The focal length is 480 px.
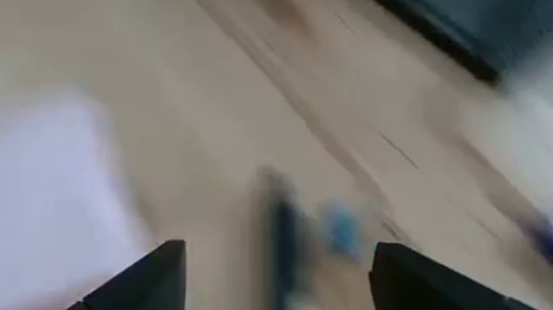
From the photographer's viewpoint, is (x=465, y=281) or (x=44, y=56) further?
(x=44, y=56)

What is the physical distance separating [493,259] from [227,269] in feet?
0.287

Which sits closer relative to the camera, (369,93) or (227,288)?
(227,288)

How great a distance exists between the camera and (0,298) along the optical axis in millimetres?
131

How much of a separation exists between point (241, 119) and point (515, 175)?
101 mm

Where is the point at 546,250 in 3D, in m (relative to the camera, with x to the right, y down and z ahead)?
(0.090, 0.032, 0.164)

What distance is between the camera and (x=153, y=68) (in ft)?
0.606

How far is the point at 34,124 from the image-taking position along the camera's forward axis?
0.539ft

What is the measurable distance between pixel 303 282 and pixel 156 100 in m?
0.086

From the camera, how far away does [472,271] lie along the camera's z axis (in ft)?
0.514

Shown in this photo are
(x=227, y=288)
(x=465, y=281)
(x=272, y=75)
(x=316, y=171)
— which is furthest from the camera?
(x=272, y=75)

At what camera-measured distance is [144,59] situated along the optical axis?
0.186 meters

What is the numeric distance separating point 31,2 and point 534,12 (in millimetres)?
222

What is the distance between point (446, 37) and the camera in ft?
0.681

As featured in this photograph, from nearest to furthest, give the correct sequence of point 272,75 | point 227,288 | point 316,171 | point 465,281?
point 465,281 < point 227,288 < point 316,171 < point 272,75

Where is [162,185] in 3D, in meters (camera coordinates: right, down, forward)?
(-0.039, 0.011, 0.158)

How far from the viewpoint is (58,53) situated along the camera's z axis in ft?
0.599

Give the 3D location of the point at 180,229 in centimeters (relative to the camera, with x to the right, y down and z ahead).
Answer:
(-3.1, 2.4, 15.1)

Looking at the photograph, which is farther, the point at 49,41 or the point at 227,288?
the point at 49,41

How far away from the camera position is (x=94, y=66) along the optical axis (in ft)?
0.595

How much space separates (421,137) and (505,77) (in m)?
0.052

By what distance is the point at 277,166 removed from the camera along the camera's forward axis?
168 mm
